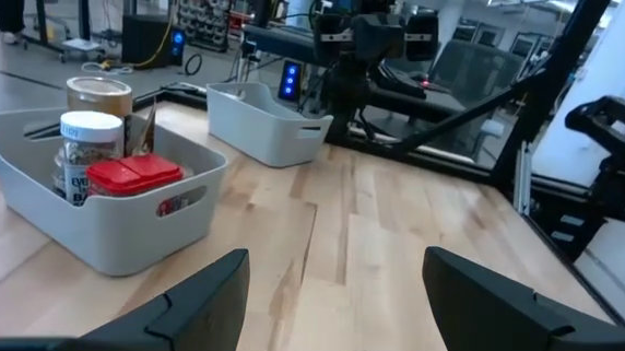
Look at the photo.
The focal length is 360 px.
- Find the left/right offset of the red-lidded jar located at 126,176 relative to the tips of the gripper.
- Should be 14.8 cm to the left.
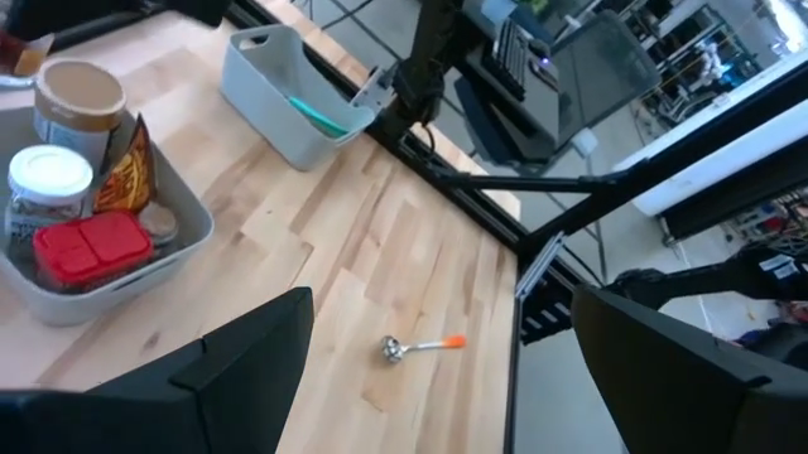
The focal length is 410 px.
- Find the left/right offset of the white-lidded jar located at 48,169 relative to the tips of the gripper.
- Should be 26.7 cm to the left.
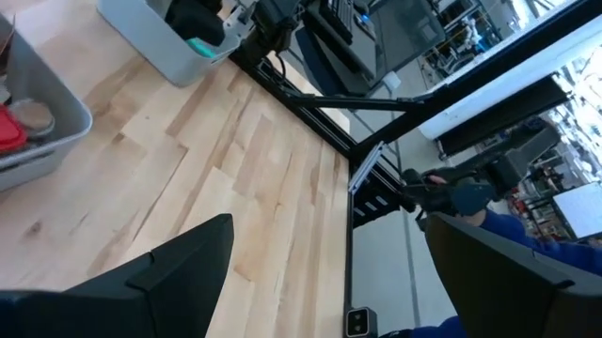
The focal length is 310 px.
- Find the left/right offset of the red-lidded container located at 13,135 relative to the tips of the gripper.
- Should be 24.4 cm to the left.
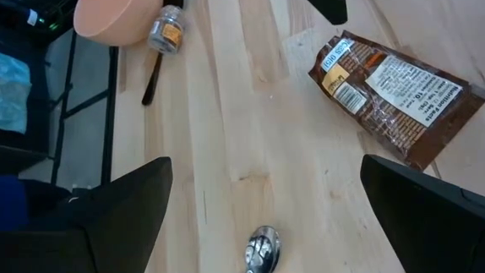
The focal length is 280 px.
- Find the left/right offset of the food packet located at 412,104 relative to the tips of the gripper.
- Should be 12.4 cm to the right.
